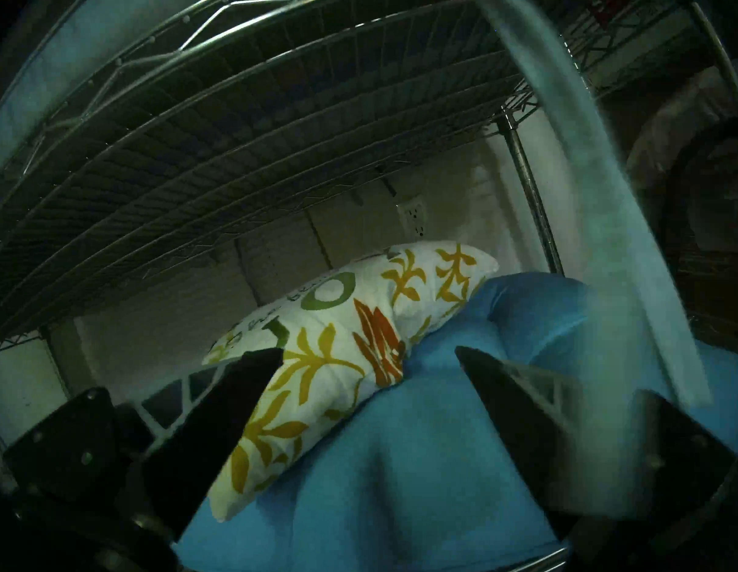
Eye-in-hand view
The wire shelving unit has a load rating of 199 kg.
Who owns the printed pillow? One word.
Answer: Unknown
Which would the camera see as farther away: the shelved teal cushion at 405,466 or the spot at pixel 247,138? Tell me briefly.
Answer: The spot at pixel 247,138, it's more distant.
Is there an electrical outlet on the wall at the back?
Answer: Yes, behind the pillow.
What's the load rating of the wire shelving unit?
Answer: 199 kg
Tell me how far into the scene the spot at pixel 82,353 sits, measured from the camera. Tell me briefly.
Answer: Its depth is about 74.1 cm.
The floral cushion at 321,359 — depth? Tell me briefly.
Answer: Looks like 20.6 cm.
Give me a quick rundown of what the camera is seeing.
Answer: A black two-fingered gripper is reaching into a wire shelving unit. A white pillow with a leaf print in yellow, green and orange-red rests on something soft and blue. A blurry pale strap hangs close to the camera on the right, and the scene is dim.
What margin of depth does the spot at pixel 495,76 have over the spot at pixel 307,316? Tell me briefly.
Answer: Approximately 7.1 cm.
